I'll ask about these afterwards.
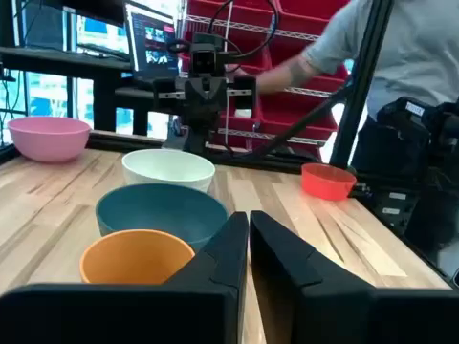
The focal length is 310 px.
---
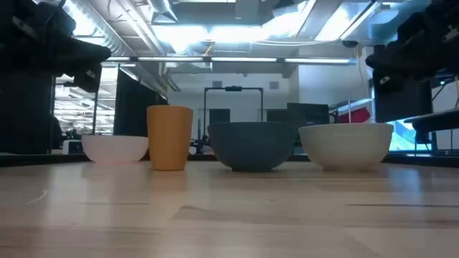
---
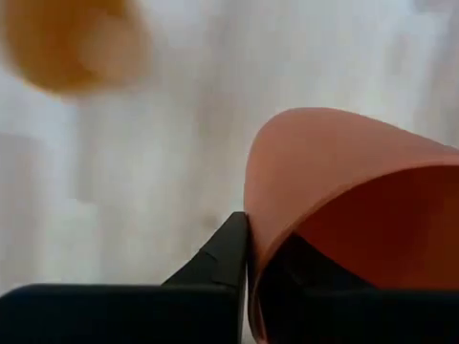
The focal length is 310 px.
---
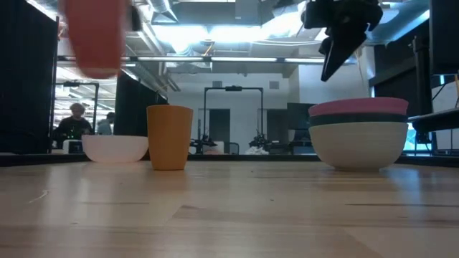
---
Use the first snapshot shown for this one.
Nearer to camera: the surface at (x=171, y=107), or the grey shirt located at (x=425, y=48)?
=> the surface at (x=171, y=107)
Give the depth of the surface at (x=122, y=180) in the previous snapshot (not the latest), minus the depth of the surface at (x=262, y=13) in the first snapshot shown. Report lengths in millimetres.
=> -1727 millimetres
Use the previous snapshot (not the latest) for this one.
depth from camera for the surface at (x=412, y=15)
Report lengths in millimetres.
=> 294 millimetres
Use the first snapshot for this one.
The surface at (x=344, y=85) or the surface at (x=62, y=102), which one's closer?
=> the surface at (x=344, y=85)
